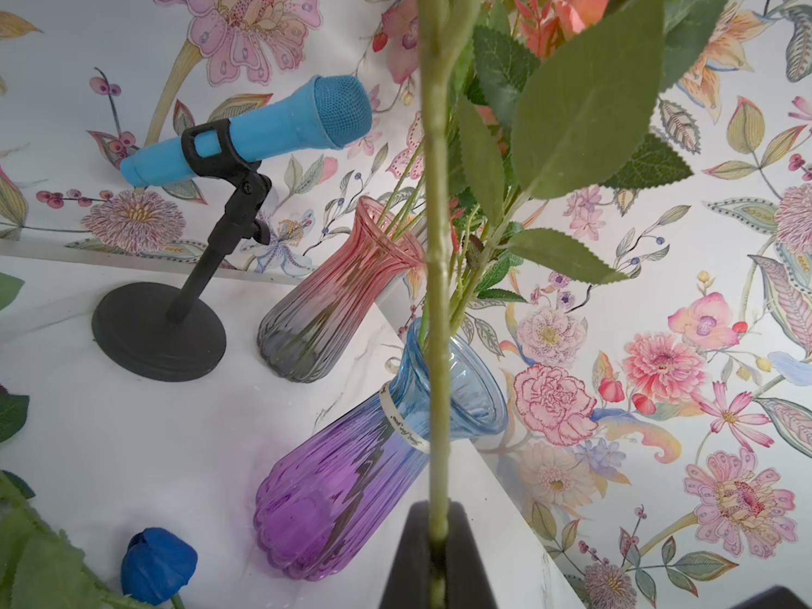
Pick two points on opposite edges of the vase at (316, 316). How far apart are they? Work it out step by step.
True size ≈ 20.8 cm
Edges: (271, 369), (386, 236)
Apparent size = sqrt((386 - 271)^2 + (369 - 236)^2) = 176 px
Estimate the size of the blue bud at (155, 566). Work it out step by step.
True size ≈ 4.0 cm
Edges: (126, 552), (187, 582)
Apparent size = sqrt((187 - 126)^2 + (582 - 552)^2) = 68 px
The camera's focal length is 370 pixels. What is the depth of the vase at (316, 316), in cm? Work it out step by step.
Depth = focal length * true size / apparent size = 370 * 20.8 / 176 = 43.7 cm
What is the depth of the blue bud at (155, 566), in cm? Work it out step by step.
Depth = focal length * true size / apparent size = 370 * 4.0 / 68 = 21.8 cm
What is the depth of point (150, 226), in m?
0.416
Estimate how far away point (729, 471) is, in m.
0.580
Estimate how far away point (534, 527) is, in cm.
70.7
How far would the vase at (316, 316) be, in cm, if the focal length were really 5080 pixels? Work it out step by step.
Depth = focal length * true size / apparent size = 5080 * 20.8 / 176 = 600.4 cm
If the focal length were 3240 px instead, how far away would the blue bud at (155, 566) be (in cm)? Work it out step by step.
Depth = focal length * true size / apparent size = 3240 * 4.0 / 68 = 190.6 cm
